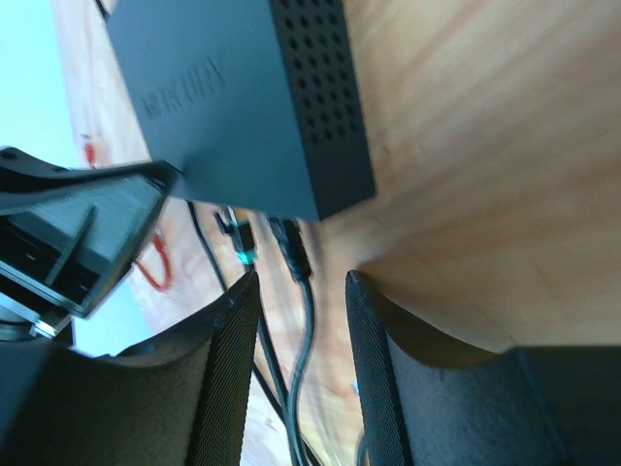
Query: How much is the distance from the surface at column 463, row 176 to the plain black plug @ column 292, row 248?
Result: 77 millimetres
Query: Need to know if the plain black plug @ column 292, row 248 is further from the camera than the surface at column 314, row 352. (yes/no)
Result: no
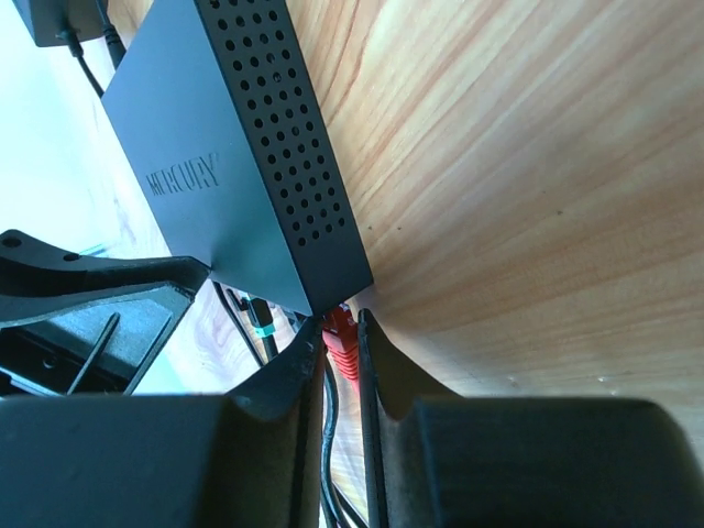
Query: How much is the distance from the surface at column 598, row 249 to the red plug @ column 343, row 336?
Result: 86 millimetres
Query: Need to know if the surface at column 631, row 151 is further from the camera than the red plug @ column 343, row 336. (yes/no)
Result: no
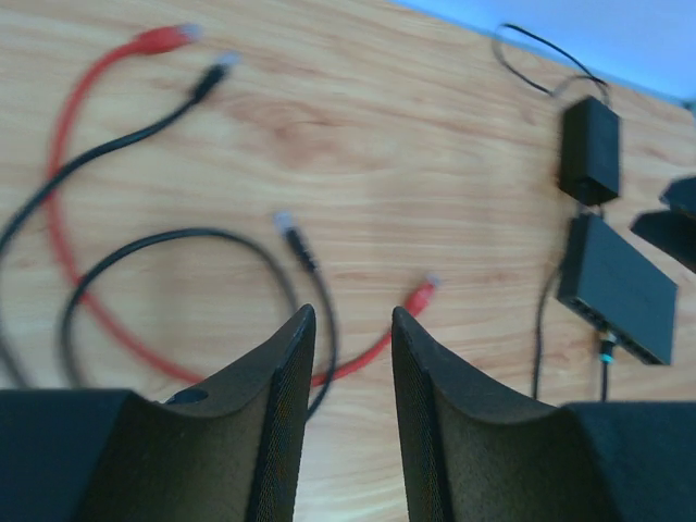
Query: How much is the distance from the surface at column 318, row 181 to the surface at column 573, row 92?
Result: 379 millimetres
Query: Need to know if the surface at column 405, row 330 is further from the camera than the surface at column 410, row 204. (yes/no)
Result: no
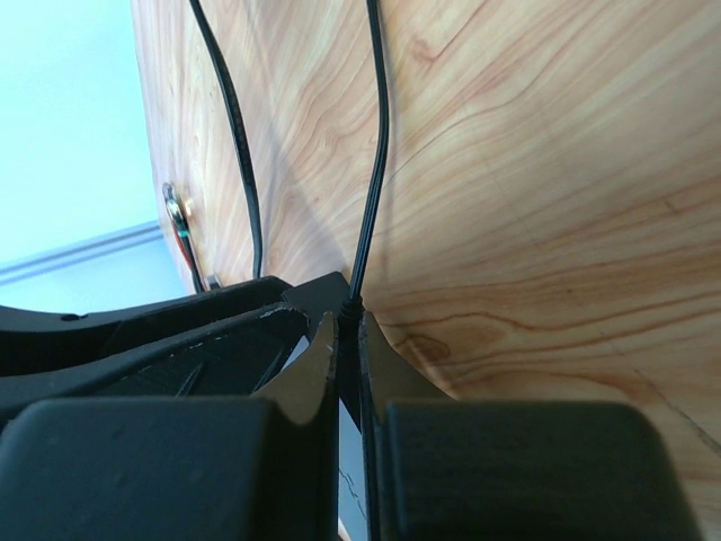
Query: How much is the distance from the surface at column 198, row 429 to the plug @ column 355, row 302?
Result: 105 millimetres
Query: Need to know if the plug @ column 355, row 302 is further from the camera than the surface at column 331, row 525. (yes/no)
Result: yes
